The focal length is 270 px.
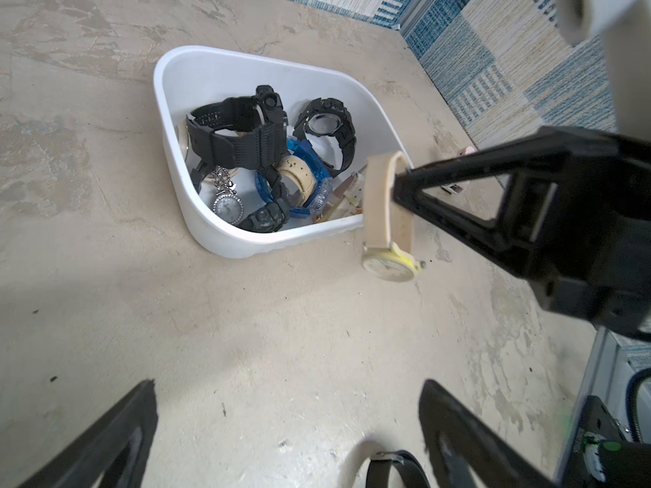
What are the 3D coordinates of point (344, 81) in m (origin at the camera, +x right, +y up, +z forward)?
(0.019, 0.170, 0.306)

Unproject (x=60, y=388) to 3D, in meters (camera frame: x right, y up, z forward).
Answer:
(-0.148, -0.076, 0.136)

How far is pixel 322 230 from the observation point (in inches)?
7.83

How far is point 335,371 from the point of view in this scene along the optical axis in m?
0.236

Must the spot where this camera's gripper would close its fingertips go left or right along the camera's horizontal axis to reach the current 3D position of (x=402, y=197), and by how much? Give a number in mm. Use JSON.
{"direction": "right", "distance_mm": 58}

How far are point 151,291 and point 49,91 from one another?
6.85 inches

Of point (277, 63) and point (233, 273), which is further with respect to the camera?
point (277, 63)

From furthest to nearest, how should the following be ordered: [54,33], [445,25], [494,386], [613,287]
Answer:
[445,25] → [494,386] → [54,33] → [613,287]

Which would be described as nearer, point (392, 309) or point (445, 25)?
point (392, 309)

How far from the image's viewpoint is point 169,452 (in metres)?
0.155

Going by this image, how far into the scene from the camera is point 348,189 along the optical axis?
0.253 metres

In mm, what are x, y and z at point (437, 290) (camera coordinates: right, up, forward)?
(132, -53, 354)

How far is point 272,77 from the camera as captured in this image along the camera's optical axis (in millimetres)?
259

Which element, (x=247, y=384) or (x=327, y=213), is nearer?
(x=247, y=384)

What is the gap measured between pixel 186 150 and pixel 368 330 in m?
0.220

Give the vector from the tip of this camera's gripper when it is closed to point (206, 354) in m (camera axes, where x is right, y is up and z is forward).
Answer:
(-0.071, -0.025, 0.089)

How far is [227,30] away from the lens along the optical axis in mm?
332

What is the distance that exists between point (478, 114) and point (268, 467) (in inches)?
27.52

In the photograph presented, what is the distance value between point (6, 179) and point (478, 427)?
273mm

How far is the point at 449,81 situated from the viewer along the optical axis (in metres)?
0.644

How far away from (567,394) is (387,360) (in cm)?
31.4

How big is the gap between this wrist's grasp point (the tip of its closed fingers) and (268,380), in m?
0.121

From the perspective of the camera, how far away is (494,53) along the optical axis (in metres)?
0.582

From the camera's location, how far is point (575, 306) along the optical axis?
0.134 m

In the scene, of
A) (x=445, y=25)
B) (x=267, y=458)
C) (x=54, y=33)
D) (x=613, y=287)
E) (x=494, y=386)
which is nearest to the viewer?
(x=613, y=287)

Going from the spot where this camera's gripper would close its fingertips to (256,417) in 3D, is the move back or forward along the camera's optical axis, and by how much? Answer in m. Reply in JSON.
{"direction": "forward", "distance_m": 0.093}

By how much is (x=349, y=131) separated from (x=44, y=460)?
1.133 feet
